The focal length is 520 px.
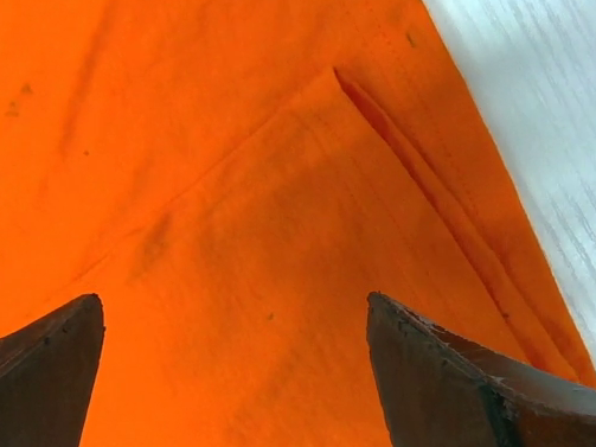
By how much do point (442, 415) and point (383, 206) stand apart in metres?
0.09

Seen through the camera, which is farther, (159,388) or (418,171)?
(159,388)

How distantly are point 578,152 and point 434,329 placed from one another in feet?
0.27

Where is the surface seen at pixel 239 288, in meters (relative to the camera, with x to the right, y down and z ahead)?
(-0.023, 0.025, 0.199)

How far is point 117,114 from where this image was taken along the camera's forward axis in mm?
197

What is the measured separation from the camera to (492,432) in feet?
0.26

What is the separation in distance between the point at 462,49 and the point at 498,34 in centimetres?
1.0

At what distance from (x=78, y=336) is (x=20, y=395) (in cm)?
3.3

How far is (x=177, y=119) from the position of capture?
0.19m

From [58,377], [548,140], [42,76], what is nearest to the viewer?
[58,377]

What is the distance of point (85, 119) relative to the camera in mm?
201

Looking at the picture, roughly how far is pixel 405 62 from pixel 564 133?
0.05 m

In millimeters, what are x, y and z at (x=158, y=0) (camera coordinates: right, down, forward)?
(-51, -81, 181)

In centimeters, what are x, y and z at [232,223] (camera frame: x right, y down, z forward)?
(-2.5, 0.0, 19.4)

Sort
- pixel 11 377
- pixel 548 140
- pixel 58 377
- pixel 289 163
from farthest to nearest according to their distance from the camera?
pixel 289 163, pixel 548 140, pixel 58 377, pixel 11 377

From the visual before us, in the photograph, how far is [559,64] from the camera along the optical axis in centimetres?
15.5

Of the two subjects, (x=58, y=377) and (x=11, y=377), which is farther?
(x=58, y=377)

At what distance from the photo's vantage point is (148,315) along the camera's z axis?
0.705ft

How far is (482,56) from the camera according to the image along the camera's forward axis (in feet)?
0.52

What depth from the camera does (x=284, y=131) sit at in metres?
0.18

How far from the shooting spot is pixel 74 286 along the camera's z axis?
0.732 feet

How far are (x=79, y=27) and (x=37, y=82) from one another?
0.03 metres

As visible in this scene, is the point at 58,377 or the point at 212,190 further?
the point at 212,190
